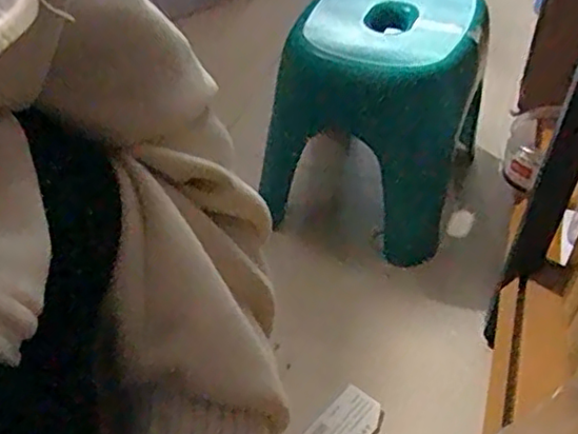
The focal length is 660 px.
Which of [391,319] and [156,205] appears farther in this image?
[391,319]

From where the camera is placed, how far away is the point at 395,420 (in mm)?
725

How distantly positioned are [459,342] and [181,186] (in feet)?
1.716

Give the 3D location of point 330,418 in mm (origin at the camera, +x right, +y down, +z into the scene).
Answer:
(43, 211, 656)

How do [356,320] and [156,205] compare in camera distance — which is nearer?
[156,205]

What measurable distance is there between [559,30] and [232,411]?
677 mm

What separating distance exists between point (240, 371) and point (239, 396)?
1.1cm

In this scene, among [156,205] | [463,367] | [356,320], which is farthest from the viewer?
[356,320]

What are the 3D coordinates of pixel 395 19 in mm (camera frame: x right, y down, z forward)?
(128, -230, 841)

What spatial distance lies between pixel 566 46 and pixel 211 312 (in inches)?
26.12

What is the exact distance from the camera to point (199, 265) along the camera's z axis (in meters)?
0.279

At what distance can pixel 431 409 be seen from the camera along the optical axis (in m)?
0.716

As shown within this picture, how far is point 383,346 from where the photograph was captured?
77.4 centimetres

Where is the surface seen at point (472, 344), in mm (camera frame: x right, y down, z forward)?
(208, 148, 733)

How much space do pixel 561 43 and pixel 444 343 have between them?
36.7 cm

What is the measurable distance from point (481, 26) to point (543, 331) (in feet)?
1.221

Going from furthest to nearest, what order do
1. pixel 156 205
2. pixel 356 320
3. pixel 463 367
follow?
pixel 356 320 → pixel 463 367 → pixel 156 205

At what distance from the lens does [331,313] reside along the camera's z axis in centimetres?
81.9

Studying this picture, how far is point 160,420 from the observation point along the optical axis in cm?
26.7

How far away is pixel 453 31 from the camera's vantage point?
77.6cm

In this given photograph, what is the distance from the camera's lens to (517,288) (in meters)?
0.645

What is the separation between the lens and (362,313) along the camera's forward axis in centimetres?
80.8
